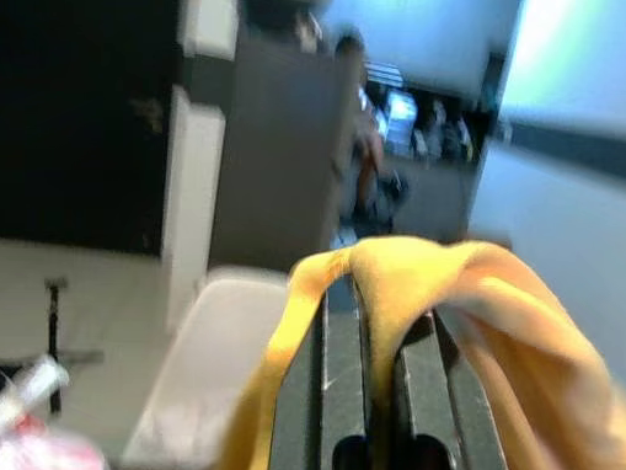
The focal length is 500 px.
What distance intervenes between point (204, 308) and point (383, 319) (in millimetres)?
1025

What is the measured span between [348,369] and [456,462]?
0.064 feet

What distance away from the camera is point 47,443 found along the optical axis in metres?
0.535

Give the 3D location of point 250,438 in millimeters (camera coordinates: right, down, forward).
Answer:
(-11, 37, 91)

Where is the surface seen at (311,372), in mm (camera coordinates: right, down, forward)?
(0, 21, 76)

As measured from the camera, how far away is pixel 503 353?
3.80 inches

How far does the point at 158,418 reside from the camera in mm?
1053

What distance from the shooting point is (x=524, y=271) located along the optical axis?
10.3 centimetres

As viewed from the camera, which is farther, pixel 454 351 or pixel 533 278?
pixel 533 278

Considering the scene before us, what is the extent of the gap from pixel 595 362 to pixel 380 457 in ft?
0.154

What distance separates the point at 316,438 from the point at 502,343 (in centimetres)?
4.7

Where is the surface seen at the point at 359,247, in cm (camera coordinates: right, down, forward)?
(1.0, 0.3, 10.7)

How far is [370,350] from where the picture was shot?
0.081 meters

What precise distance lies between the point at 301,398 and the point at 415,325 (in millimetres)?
24

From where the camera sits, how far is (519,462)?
0.310 feet

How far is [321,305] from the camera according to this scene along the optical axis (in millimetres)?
89

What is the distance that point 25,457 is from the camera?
51.0 cm

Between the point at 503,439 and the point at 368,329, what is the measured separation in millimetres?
38

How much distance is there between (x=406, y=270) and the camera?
0.305 feet
